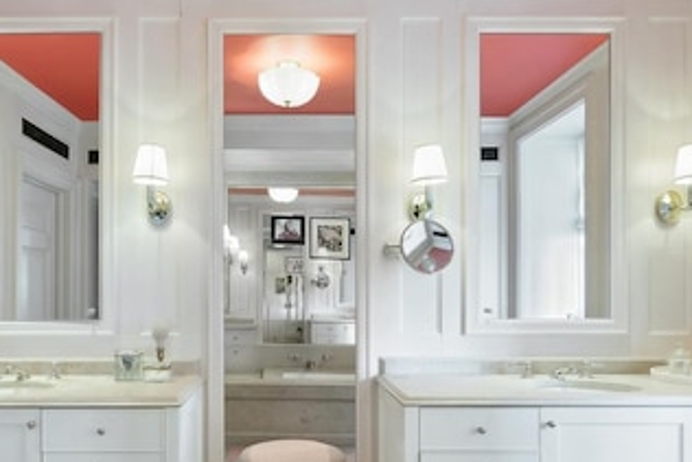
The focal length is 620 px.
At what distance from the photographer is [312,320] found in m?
3.36

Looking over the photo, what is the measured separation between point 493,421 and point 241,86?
73.8 inches

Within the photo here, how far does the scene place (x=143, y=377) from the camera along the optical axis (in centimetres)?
236

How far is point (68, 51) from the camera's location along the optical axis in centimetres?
272

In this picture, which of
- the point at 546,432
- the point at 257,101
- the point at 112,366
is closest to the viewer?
the point at 546,432

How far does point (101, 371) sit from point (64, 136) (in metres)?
1.03

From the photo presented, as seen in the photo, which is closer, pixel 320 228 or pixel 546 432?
pixel 546 432

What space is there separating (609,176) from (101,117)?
7.30 feet

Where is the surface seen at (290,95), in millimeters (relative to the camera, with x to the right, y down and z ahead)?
(-263, -596, 2865)

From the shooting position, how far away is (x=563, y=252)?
2.79m

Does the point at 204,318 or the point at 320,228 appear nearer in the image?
the point at 204,318

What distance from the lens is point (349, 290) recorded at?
3059 millimetres

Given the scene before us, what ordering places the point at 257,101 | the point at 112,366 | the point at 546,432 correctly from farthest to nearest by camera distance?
the point at 257,101 → the point at 112,366 → the point at 546,432

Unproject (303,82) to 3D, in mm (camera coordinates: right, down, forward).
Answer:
(-205, -655, 2881)

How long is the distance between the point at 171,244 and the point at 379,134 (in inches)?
40.2

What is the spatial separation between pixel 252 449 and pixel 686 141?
2337 mm

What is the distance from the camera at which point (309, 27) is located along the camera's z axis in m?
2.80

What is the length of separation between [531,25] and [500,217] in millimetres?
840

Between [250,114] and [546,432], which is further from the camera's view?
[250,114]

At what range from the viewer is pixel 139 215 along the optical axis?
2.64 meters

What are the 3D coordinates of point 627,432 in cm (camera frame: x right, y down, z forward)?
(94, 69, 209)

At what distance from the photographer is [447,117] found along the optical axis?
110 inches

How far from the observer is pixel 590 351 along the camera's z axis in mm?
2733
